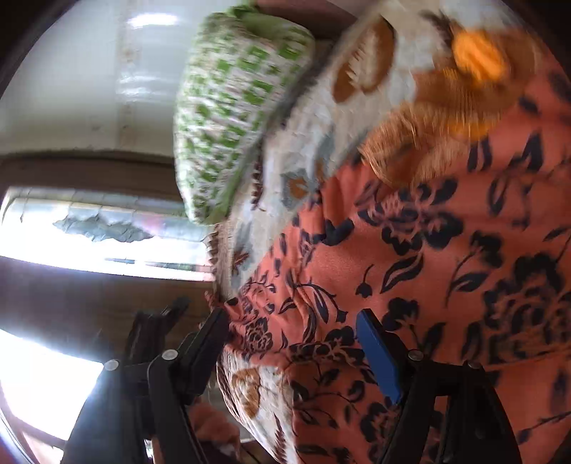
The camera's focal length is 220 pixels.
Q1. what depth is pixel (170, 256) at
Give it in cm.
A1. Close to 87.5 cm.

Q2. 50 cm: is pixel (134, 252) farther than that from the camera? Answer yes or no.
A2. Yes

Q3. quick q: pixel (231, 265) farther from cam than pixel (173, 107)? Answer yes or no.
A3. No

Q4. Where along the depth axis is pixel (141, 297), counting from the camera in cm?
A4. Roughly 74.8 cm.

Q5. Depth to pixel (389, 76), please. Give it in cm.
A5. 15.1 cm, roughly.

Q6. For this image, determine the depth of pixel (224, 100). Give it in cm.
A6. Estimated at 29.9 cm.

